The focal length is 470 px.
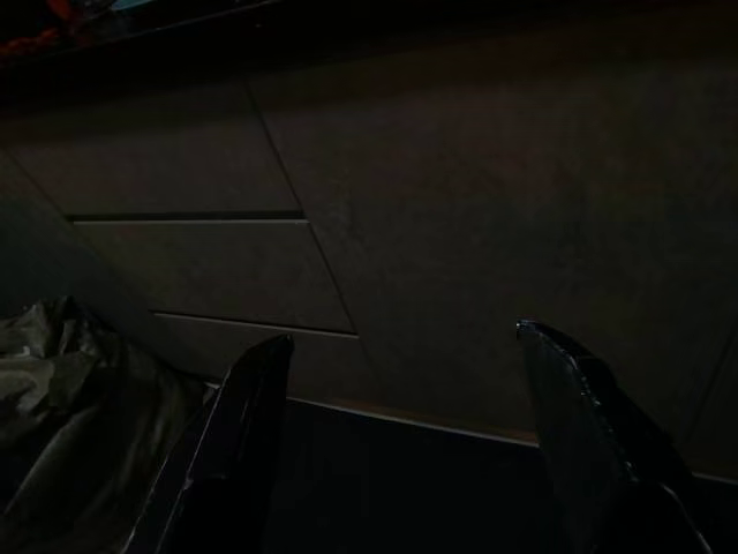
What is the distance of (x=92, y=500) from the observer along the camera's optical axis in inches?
36.23

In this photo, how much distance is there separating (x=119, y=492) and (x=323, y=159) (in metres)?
0.85

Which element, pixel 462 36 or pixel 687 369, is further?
pixel 687 369

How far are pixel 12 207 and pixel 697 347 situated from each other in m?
1.12

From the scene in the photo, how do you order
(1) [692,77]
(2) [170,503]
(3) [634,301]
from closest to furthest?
(2) [170,503] → (1) [692,77] → (3) [634,301]

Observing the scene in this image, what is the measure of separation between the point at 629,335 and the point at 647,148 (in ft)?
0.81

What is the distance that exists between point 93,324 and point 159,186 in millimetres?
533

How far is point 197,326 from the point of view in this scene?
92.0cm

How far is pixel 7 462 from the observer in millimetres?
811

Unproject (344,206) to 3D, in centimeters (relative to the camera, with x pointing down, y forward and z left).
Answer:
(-7.6, 58.1, 3.4)

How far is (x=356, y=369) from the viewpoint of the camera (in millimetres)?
827

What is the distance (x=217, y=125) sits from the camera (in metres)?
0.56

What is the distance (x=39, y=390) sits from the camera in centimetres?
84.8

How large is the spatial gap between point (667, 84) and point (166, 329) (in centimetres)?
94.3

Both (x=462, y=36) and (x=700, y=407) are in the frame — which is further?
(x=700, y=407)

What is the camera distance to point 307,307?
0.75 metres

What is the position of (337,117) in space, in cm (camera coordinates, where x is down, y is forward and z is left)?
(-16.1, 50.0, 3.7)

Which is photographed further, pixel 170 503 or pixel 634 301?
pixel 634 301

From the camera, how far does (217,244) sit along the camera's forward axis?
724 millimetres

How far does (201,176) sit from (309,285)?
0.22 meters

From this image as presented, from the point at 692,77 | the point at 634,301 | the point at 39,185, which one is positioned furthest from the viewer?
the point at 39,185

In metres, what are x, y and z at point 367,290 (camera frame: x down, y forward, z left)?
(0.033, 0.675, 0.007)

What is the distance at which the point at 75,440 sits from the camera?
876mm
